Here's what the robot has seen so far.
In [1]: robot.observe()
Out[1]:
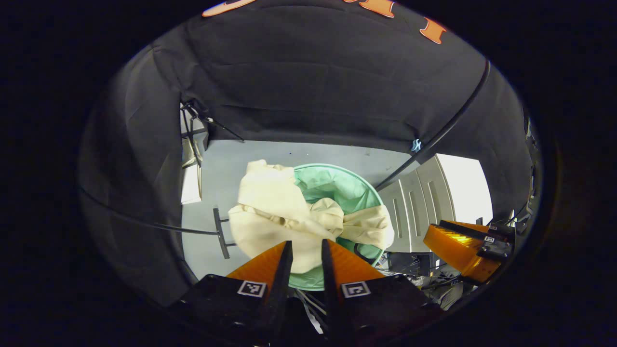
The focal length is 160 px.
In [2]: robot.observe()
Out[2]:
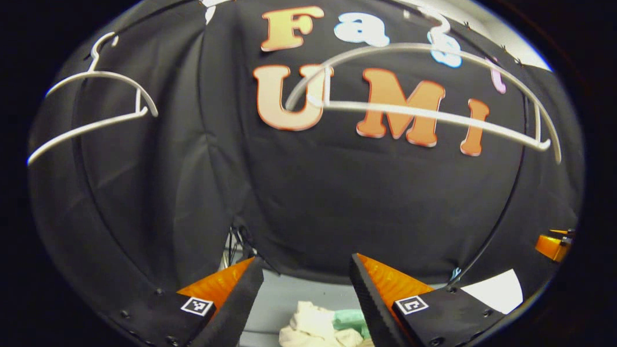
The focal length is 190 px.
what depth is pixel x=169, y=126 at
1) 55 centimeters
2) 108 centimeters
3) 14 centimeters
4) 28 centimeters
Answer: 1) 55 centimeters
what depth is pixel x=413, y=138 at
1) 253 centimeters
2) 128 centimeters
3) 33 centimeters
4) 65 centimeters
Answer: 4) 65 centimeters
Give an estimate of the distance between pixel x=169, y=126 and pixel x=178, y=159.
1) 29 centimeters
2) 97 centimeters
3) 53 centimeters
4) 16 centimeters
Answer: 4) 16 centimeters
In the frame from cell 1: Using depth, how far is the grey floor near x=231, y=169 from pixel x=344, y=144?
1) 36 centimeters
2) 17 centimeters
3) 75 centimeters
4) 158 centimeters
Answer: 3) 75 centimeters
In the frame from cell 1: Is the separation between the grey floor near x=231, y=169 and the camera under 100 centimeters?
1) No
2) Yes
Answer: 2) Yes
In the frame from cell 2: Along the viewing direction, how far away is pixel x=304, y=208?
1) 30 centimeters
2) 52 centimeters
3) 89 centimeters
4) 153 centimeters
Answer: 3) 89 centimeters
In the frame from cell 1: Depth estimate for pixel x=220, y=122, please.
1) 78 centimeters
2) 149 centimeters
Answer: 1) 78 centimeters
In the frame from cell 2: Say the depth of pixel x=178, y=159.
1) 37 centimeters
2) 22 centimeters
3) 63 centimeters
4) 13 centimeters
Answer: 3) 63 centimeters
